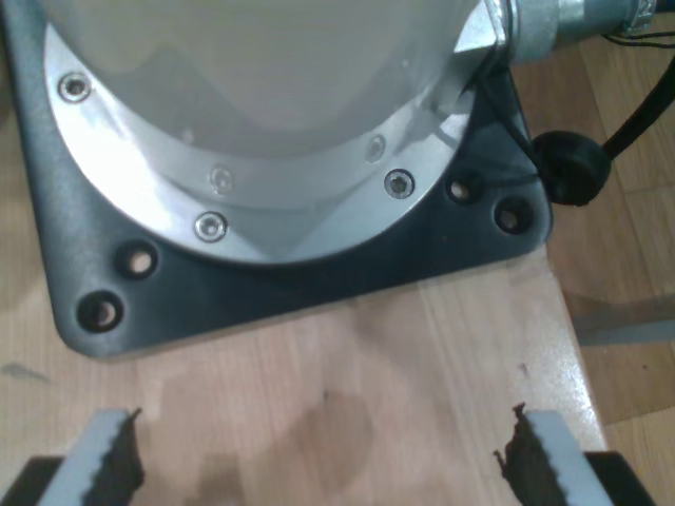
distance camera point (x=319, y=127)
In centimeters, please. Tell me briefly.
From the viewpoint of this photo, point (x=319, y=127) is 12.8cm away.

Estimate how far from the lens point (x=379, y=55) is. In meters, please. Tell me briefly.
The z-distance from the camera to point (x=379, y=55) is 0.114m.

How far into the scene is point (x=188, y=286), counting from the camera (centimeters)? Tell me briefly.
Point (x=188, y=286) has a depth from the camera of 18.4cm.

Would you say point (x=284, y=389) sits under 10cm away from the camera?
no

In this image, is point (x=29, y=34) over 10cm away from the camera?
yes

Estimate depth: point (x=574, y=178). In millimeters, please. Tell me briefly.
The estimated depth of point (x=574, y=178) from the camera is 201mm.

